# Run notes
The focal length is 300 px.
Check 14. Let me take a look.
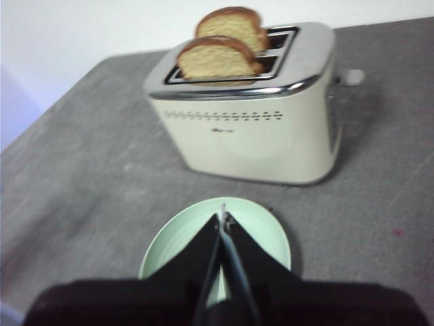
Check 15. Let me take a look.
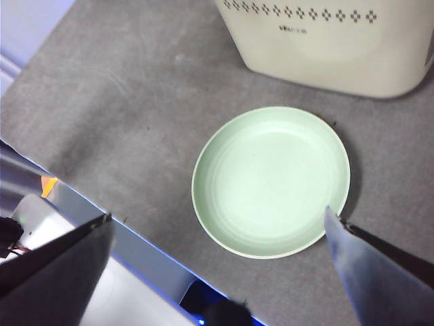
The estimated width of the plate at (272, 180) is 19.6 cm.
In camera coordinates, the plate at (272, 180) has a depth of 39.5 cm.
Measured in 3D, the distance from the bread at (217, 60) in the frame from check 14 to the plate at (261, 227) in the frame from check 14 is 22.5 cm.
